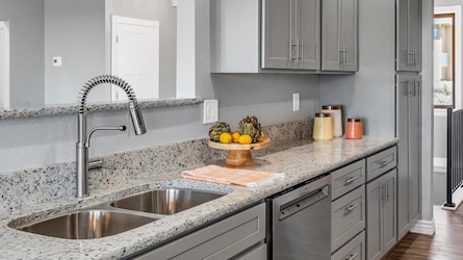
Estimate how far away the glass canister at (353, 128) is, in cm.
369.7
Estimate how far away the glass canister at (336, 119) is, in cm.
377.7
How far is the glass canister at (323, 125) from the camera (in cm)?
362.1
